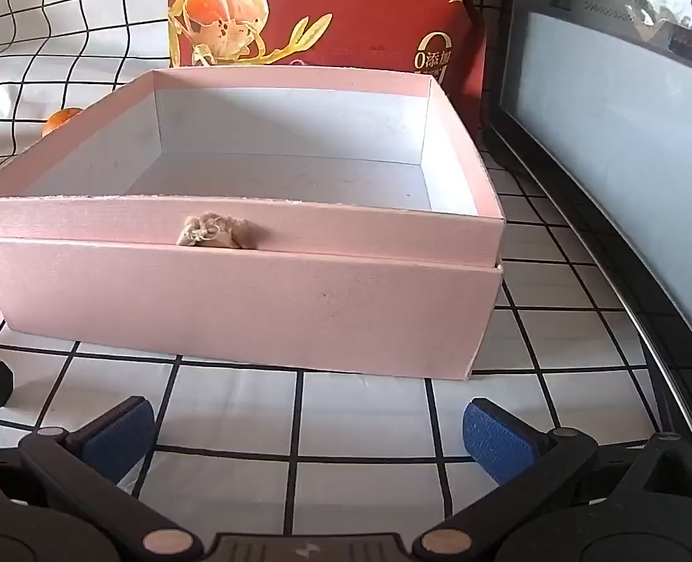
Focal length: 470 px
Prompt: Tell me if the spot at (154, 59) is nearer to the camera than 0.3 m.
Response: Nope.

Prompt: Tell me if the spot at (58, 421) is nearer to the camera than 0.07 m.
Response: Nope.

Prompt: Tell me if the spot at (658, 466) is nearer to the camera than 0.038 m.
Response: Nope.

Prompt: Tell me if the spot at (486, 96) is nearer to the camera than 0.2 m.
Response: Nope.

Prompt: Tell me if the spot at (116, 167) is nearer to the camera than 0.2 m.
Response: Nope.

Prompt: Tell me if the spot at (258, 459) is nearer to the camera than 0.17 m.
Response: Yep.

